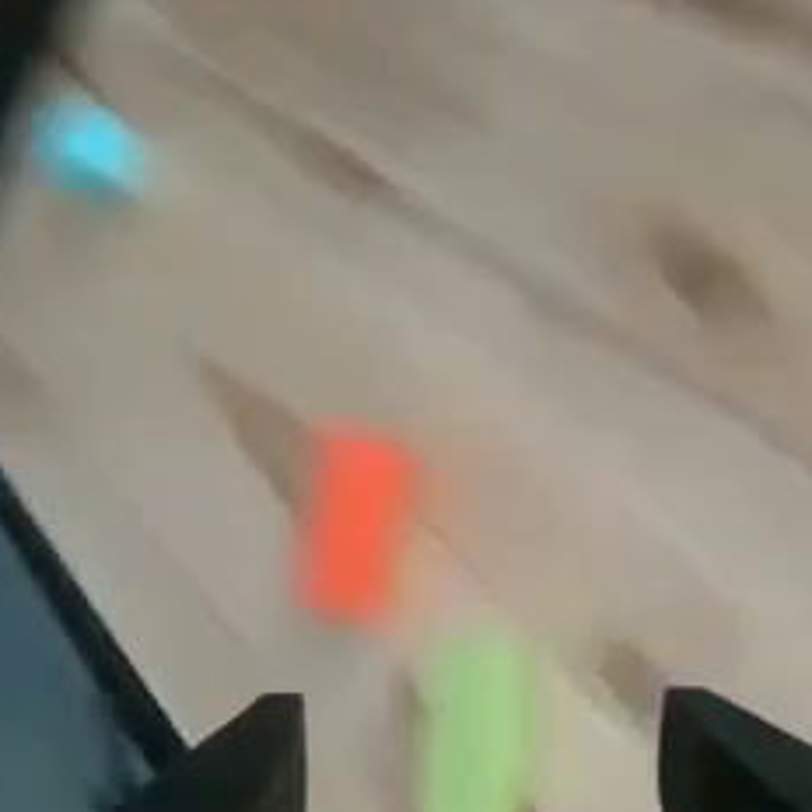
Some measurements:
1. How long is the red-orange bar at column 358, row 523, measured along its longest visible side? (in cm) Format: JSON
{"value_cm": 6.6}
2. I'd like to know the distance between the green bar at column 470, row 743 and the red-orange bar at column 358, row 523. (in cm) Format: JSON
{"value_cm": 8.7}
